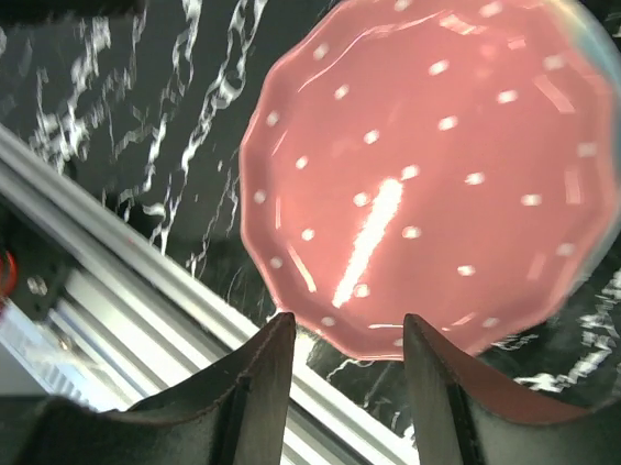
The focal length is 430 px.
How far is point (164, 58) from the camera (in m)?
0.329
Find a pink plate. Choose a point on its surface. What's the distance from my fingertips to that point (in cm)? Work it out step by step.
Where the fingertips would meet: at (347, 324), depth ~ 14.9 cm
Pink plate: at (430, 176), depth ~ 22.7 cm
Ahead = object depth - fingertip depth = 22.7 - 14.9 = 7.8 cm
Right of the fingertips ~ 4.3 cm
Down from the fingertips ~ -6.8 cm
Straight-line distance = sqrt(ahead**2 + right**2 + down**2) = sqrt(7.8**2 + 4.3**2 + (-6.8)**2) = 11.2 cm
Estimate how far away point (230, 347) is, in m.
0.316
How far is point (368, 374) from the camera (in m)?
0.270
